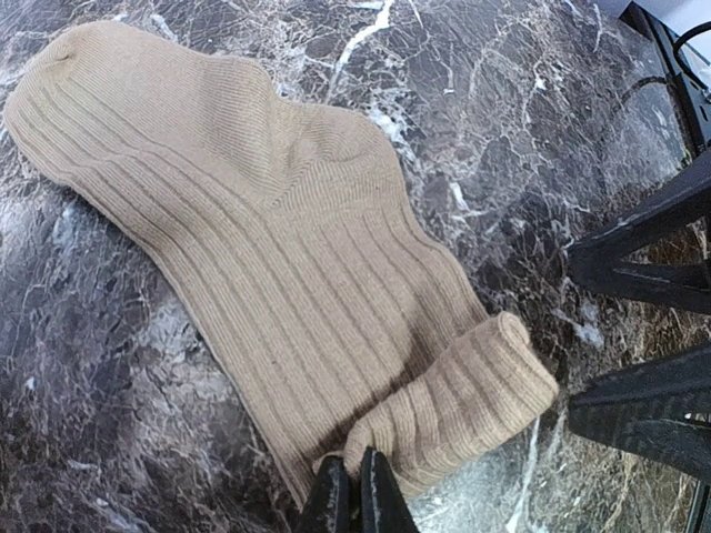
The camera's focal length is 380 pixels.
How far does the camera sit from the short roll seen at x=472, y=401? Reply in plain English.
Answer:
The estimated depth of the short roll seen at x=472, y=401 from the camera is 8.3 centimeters.
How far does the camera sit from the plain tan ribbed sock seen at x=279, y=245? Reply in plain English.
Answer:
The estimated depth of the plain tan ribbed sock seen at x=279, y=245 from the camera is 11.3 centimeters.
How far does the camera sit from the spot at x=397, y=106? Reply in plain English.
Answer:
The estimated depth of the spot at x=397, y=106 from the camera is 14.0 centimeters.
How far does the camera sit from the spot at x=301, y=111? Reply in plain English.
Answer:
The estimated depth of the spot at x=301, y=111 from the camera is 13.0 centimeters.
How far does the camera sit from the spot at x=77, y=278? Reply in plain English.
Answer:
The estimated depth of the spot at x=77, y=278 from the camera is 10.4 centimeters.
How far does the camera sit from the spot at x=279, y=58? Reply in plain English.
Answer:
The estimated depth of the spot at x=279, y=58 from the camera is 14.1 centimeters.
